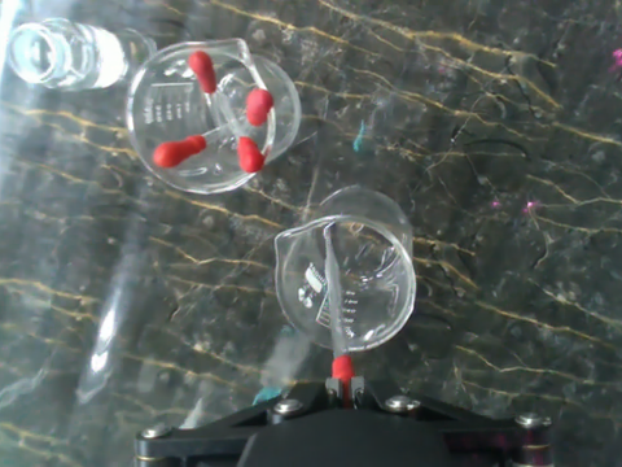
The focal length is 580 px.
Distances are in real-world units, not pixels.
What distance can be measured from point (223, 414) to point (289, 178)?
21.5 centimetres

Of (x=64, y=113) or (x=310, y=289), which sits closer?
(x=310, y=289)

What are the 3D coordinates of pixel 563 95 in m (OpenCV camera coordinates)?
(0.175, -0.096, 0.394)

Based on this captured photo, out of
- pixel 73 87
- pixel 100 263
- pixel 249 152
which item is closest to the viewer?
pixel 249 152

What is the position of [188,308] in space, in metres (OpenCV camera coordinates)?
(-0.099, 0.061, 0.487)

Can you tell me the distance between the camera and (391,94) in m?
0.41

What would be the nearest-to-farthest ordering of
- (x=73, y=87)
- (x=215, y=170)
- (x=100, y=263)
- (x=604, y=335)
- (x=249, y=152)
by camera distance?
1. (x=249, y=152)
2. (x=215, y=170)
3. (x=73, y=87)
4. (x=604, y=335)
5. (x=100, y=263)

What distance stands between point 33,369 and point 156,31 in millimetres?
307

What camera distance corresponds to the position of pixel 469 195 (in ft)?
1.39

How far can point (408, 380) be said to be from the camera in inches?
18.63

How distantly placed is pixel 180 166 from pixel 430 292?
0.703 feet

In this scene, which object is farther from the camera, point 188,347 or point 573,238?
point 188,347

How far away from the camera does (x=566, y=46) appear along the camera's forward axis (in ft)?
1.27

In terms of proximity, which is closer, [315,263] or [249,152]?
[249,152]

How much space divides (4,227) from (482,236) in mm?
379

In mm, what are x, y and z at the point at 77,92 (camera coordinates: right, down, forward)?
(-174, -105, 452)

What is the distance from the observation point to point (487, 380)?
46.2 centimetres

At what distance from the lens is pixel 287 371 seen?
48.9 centimetres

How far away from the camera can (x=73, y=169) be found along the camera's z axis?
0.47 meters

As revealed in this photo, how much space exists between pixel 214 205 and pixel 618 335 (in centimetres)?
32.6

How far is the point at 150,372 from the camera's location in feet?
1.67

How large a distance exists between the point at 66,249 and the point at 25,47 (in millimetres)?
172

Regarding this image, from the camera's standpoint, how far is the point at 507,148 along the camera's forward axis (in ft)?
1.34
